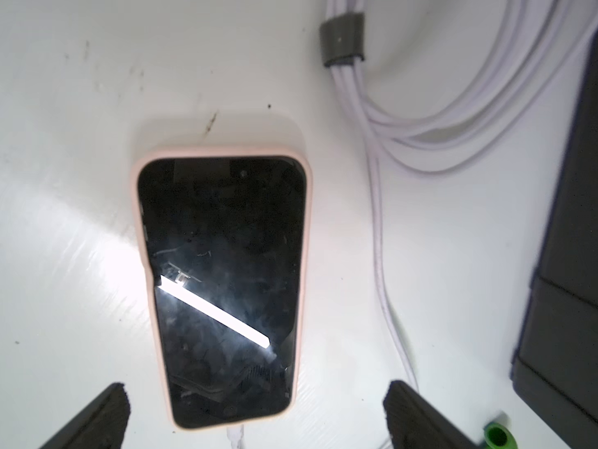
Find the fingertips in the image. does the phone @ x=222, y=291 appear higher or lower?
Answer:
higher
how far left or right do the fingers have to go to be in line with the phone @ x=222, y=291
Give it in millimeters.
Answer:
17 to the left
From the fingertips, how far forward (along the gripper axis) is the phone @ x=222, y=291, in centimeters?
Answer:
5
